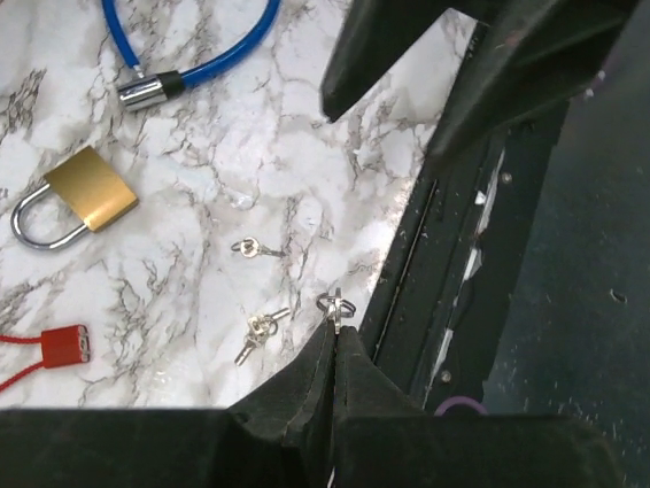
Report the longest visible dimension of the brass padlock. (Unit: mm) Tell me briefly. Around 101 mm, longest side.
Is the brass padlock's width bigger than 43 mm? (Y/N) Y
